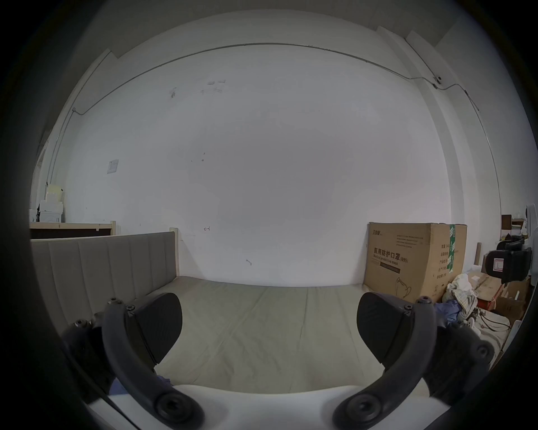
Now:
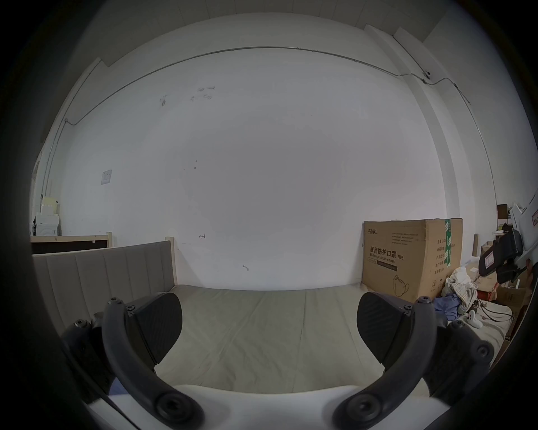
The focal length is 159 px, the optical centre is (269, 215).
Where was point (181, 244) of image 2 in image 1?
[185, 235]
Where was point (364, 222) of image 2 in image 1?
[369, 223]
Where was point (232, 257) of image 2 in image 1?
[236, 251]
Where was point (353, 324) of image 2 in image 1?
[353, 323]
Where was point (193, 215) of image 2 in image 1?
[199, 207]
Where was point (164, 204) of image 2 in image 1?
[170, 195]
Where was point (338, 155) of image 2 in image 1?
[347, 154]
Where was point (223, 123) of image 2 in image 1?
[233, 117]
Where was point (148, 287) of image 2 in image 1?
[150, 277]
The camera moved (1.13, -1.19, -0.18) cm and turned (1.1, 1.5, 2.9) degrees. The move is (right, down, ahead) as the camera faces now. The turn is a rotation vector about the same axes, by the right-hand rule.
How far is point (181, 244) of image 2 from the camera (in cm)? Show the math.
Same point in image 1: (185, 235)
Lens distortion: too large to triangulate
Depth by eye ~ 111.9 cm
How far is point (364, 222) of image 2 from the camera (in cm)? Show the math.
Same point in image 1: (369, 223)
Lens distortion: too large to triangulate
Depth by eye ~ 112.0 cm
